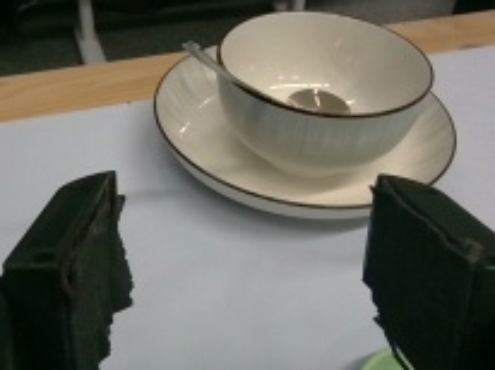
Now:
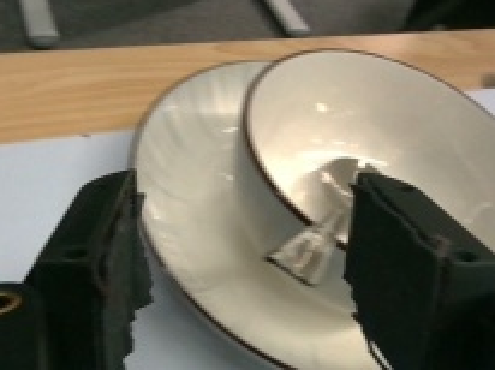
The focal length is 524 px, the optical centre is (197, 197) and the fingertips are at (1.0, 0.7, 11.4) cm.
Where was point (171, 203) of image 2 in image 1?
[188, 132]
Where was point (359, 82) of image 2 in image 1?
[310, 33]
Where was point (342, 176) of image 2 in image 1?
[306, 102]
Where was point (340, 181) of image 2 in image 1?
[305, 105]
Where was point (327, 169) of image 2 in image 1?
[294, 98]
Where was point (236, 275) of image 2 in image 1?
[242, 169]
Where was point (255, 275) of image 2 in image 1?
[255, 169]
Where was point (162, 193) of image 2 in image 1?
[181, 126]
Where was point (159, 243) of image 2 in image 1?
[182, 156]
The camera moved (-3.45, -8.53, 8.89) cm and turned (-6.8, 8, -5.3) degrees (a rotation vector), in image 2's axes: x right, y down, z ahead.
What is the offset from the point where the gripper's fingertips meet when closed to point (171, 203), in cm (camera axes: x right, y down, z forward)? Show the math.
Same point in image 1: (188, 132)
Lens distortion: small
With the camera's turn undone = (188, 132) rotated by (6.8, -8, 5.3) degrees = (122, 62)
Shift in y = 62 - 203 = -141 px
Pixels from centre = 62 - 197 = -135 px
Depth = (focal length * move down - pixels from centre * move ahead) / shift = (524 * (-8.53) - (-135) * 8.89) / (-141) = (-4469.72 - (-1200.15)) / (-141) = -3269.57 / (-141) = 23.2 cm
Right of the camera = (x - centre x) * depth / focal length = (171 - 197) * 23.2 / 524 = -1.2 cm
Down from the camera = (y - centre y) * depth / focal length = (203 - 197) * 23.2 / 524 = 0.3 cm
Offset = (right, down, depth) - fingertips = (-1.2, 0.3, 23.2) - (1.0, 0.7, 11.4) = (-2.2, -0.4, 11.8) cm
Would the fingertips close on that exact spot? no
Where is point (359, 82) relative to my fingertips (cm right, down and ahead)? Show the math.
Same point in image 1: (310, 33)
Lens distortion: small
With the camera's turn undone = (310, 33) rotated by (6.8, -8, 5.3) degrees = (256, -25)
Shift in y = -25 - 82 = -107 px
Pixels from centre = -25 - 197 = -222 px
Depth = (focal length * move down - pixels from centre * move ahead) / shift = (524 * (-8.53) - (-222) * 8.89) / (-107) = (-4469.72 - (-1973.58)) / (-107) = -2496.14 / (-107) = 23.3 cm
Right of the camera = (x - centre x) * depth / focal length = (359 - 197) * 23.3 / 524 = 7.2 cm
Down from the camera = (y - centre y) * depth / focal length = (82 - 197) * 23.3 / 524 = -5.1 cm
Offset = (right, down, depth) - fingertips = (7.2, -5.1, 23.3) - (1.0, 0.7, 11.4) = (6.2, -5.8, 11.9) cm
Would the fingertips close on that exact spot? no
